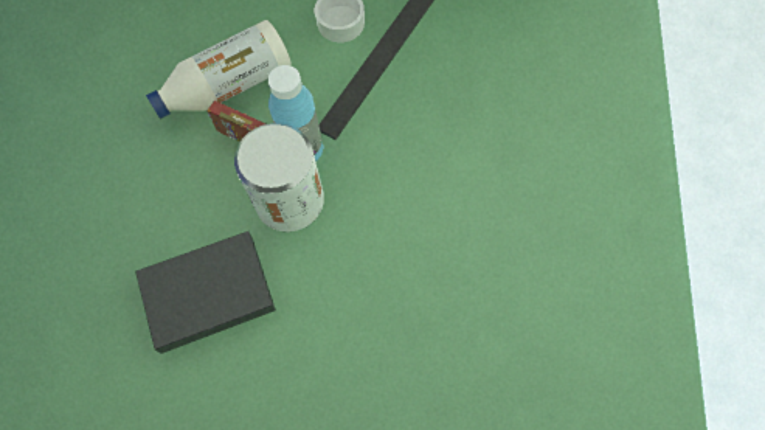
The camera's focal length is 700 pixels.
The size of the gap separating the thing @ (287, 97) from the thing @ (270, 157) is 0.7 centimeters.
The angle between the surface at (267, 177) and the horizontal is 0°.
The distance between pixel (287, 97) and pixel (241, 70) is 13.9 centimeters.
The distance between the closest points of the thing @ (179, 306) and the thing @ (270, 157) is 1.9 centimeters.
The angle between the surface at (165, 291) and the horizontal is 0°.
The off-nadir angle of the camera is 22°.
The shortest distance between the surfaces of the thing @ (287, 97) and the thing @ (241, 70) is 6.7 centimeters.
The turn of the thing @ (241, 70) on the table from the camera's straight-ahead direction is 61°.
